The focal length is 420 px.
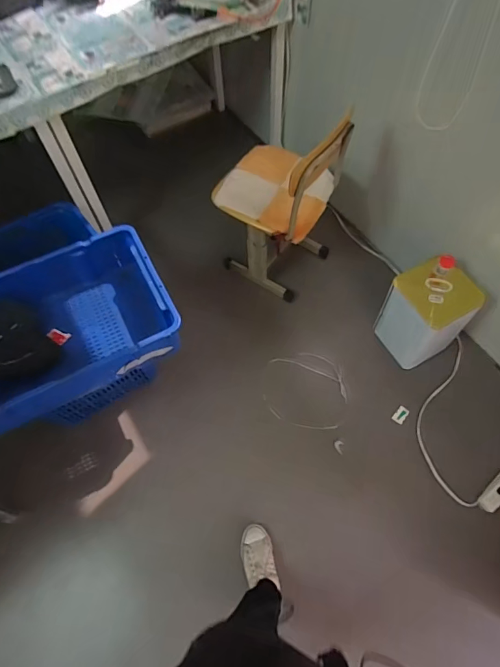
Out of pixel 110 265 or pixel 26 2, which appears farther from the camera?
pixel 26 2

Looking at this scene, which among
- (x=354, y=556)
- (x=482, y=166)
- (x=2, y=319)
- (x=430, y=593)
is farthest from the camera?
(x=354, y=556)

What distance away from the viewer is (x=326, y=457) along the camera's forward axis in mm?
1987

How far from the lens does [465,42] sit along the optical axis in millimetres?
1185

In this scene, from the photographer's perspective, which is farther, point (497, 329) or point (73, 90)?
point (497, 329)

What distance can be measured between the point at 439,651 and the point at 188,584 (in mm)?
1102

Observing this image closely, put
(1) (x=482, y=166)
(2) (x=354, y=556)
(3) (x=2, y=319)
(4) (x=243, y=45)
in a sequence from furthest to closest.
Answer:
(4) (x=243, y=45) > (2) (x=354, y=556) > (1) (x=482, y=166) > (3) (x=2, y=319)

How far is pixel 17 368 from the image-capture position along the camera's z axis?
4.367ft

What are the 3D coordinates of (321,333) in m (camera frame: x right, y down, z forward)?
(0.348, -0.001, 2.034)

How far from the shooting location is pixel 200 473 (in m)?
2.15

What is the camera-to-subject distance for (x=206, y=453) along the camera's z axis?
7.097 feet

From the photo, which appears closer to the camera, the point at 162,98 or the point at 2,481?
the point at 2,481

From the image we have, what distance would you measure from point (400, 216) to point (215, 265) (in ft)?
3.07

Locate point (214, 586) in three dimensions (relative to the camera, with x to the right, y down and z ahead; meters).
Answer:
(-0.168, 1.213, 2.003)

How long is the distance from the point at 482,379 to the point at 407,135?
1.03m

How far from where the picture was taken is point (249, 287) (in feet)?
7.01

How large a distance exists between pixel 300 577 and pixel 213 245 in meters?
1.67

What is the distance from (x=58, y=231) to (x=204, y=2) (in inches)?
41.65

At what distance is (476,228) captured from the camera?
160.0cm

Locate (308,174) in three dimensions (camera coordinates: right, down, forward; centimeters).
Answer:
(17.6, -47.9, 126.3)

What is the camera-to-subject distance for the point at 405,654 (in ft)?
5.42

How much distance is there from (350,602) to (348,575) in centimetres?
10.4

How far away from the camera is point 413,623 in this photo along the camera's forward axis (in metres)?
1.67
